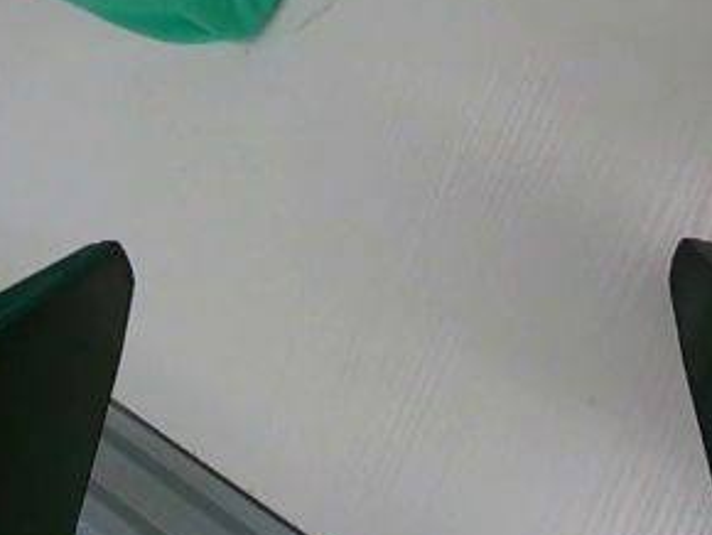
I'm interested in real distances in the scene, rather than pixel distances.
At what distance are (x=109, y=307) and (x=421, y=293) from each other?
310 mm

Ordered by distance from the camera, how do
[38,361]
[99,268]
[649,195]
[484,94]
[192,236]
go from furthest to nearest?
[192,236]
[484,94]
[649,195]
[99,268]
[38,361]

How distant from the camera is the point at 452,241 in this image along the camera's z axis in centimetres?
44.2

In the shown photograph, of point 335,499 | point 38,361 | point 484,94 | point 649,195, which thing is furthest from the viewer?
point 335,499

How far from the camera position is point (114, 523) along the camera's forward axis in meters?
0.533

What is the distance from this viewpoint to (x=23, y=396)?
116mm

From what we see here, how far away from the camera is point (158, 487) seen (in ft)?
1.703

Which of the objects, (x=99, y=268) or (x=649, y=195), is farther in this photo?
(x=649, y=195)

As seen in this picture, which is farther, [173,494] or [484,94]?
[173,494]

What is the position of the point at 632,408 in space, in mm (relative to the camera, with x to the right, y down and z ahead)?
(115, 58, 403)

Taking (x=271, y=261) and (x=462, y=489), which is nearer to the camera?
(x=462, y=489)

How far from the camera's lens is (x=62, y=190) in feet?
1.824

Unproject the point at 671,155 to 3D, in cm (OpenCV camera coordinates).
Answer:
(13.3, -4.7, 39.5)

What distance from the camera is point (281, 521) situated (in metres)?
0.485

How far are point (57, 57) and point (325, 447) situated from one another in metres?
0.277

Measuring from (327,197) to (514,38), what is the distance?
0.120 meters

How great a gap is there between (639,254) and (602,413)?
0.227ft

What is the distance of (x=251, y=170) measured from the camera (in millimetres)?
495

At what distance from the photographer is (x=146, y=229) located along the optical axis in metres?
0.527

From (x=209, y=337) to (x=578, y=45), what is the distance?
23.7cm

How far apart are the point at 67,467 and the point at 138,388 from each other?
0.406m

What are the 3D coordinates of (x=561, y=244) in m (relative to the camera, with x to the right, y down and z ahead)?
(0.090, -0.010, 0.417)

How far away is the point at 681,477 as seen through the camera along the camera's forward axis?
39.4 cm
